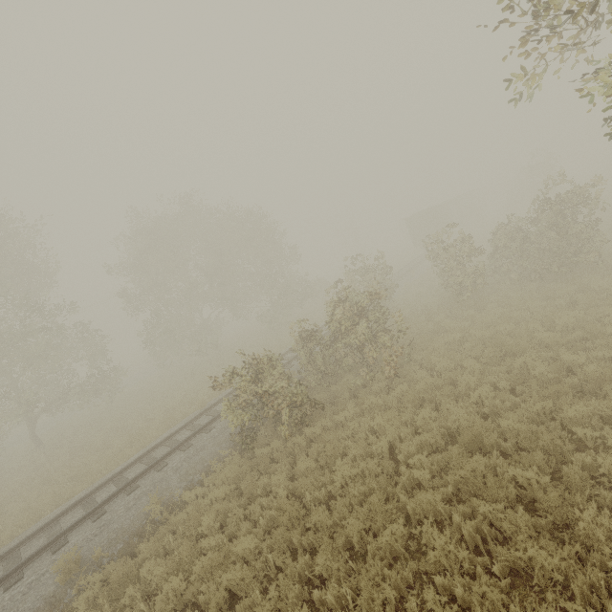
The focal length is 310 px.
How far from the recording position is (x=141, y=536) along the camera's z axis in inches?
338

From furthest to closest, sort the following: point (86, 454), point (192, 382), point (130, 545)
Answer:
1. point (192, 382)
2. point (86, 454)
3. point (130, 545)

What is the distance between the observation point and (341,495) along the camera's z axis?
24.6 feet

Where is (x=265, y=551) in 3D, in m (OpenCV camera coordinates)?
(-0.82, 4.95, 6.18)

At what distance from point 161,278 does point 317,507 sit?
75.1 ft

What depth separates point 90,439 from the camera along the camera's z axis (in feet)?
63.1

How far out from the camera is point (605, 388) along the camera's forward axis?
22.8 feet

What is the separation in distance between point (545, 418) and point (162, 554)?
31.5 ft

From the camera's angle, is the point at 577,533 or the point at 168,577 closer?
the point at 577,533

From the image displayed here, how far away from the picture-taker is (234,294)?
28.3 metres

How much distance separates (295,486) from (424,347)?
785cm

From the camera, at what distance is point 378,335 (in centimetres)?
1137

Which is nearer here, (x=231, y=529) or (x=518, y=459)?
(x=518, y=459)

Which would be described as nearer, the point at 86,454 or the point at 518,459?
the point at 518,459

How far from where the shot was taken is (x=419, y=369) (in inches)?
436

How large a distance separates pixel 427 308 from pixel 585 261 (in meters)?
7.00

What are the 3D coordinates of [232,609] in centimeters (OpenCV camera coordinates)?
(-141, 584, 589)

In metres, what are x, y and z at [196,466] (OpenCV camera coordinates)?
(-3.77, 5.52, 10.54)

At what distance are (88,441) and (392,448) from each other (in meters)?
19.8

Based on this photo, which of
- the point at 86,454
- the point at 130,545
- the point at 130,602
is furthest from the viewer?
the point at 86,454

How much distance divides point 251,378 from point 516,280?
13938 mm

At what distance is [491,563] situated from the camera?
4.96m
